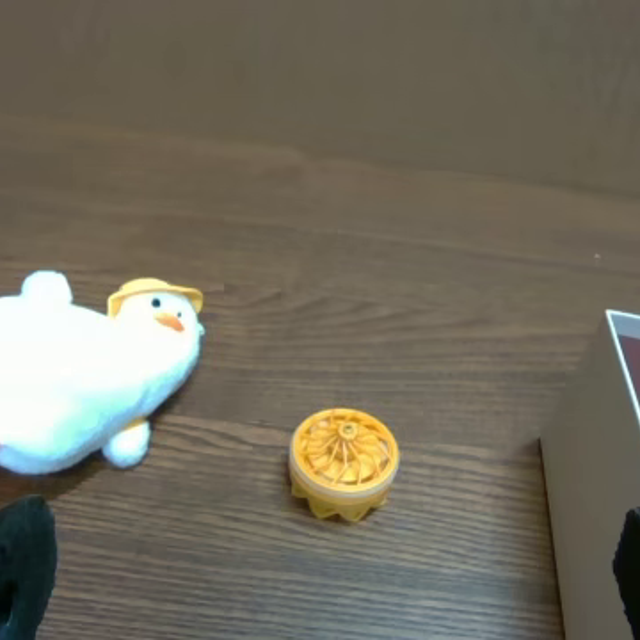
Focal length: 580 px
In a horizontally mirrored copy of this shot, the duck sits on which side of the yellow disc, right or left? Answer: Right
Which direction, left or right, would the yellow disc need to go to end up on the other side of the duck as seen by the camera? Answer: Left
